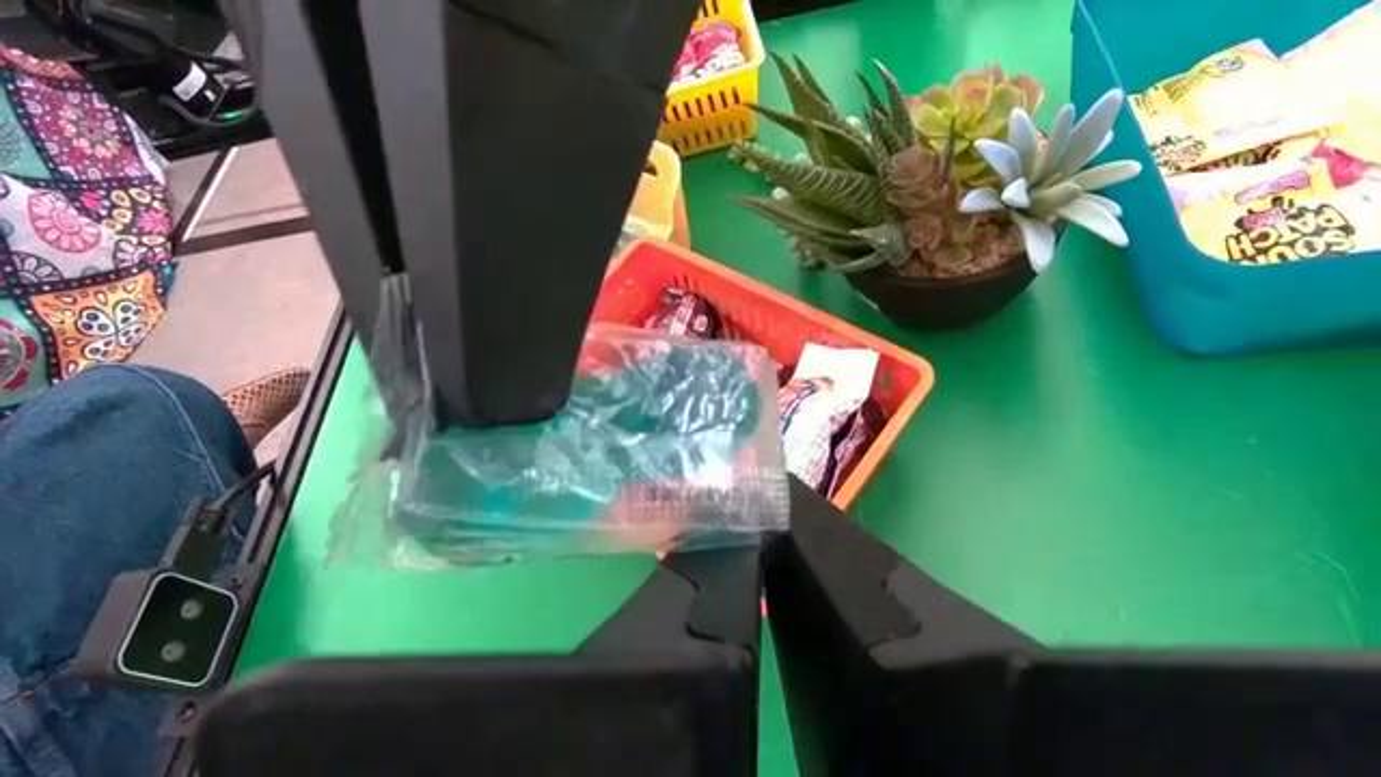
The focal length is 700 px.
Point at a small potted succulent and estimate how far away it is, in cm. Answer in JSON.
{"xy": [928, 195], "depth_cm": 24.7}
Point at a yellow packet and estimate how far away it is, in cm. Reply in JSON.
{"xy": [1220, 108], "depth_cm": 31.5}
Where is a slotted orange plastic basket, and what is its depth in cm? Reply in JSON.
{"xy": [769, 320], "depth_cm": 30.0}
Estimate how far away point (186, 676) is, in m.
0.308
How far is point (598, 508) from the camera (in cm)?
8.1
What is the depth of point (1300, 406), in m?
0.267
